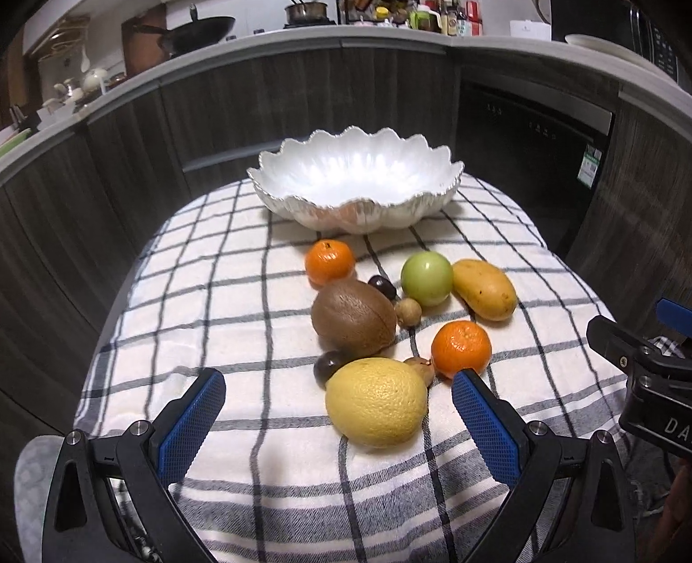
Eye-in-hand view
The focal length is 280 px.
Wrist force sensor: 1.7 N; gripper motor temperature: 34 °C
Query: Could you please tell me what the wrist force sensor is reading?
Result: The wrist force sensor is reading 1.7 N.
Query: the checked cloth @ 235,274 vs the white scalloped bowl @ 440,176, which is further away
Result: white scalloped bowl
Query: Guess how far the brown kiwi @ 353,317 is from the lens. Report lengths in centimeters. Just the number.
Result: 18.5
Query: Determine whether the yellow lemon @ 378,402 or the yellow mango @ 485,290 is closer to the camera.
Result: yellow lemon
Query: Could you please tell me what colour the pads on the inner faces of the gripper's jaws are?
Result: The pads are blue.
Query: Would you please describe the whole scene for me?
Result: The view shows a kitchen with a cloth-covered table in the middle, where assorted fruit and a bowl with a wavy rim have been set out. Dark wood-grain cabinets curve around behind it, with cookware and bottles on the counter above. The two jaws of a gripper reach in from the bottom of the view.
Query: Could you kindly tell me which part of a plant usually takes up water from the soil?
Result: The roots
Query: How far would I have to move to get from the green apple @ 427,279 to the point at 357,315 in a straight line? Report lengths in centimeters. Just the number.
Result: 7.4
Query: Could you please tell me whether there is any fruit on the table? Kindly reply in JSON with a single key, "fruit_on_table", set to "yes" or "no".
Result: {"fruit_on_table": "yes"}
